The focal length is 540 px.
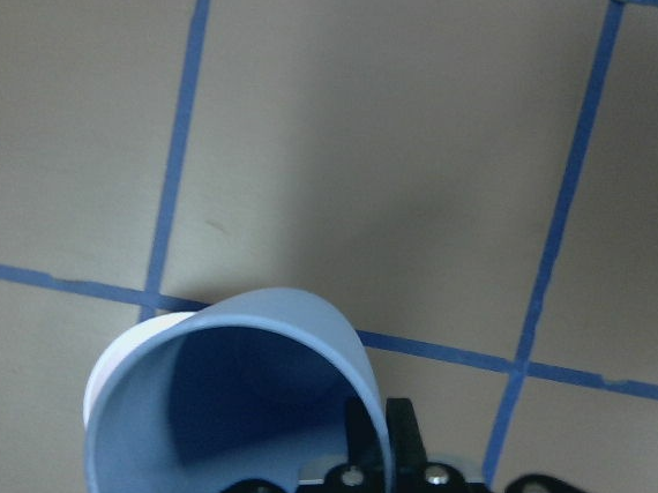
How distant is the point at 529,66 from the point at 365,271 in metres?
0.16

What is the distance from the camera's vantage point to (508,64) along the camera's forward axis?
1.042ft

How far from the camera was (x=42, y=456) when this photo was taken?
357 millimetres

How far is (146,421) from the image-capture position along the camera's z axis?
0.562 feet

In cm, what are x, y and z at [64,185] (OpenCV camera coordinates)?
(-16.3, -3.8, 33.2)

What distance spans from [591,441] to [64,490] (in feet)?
1.15

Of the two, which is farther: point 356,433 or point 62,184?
point 62,184

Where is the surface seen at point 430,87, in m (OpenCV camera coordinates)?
(0.061, -0.096, 0.320)

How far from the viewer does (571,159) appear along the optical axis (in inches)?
12.79

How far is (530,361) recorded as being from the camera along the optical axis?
34.2 centimetres

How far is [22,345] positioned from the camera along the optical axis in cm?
34.7

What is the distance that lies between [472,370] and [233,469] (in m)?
0.20

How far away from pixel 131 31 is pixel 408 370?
0.27 meters

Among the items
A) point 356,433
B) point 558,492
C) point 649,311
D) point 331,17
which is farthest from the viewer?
point 649,311

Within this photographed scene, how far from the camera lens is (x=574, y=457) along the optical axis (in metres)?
0.35

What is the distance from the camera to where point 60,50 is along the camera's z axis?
32.1 cm

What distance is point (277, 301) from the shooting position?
0.21m

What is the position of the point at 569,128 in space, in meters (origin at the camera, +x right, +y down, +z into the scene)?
(0.146, -0.072, 0.322)

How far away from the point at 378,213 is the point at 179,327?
0.20 m

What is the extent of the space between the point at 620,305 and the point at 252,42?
0.28m

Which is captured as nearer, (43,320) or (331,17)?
(331,17)

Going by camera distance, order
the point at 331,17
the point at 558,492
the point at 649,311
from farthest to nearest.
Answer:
1. the point at 649,311
2. the point at 331,17
3. the point at 558,492

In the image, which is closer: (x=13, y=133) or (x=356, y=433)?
(x=356, y=433)
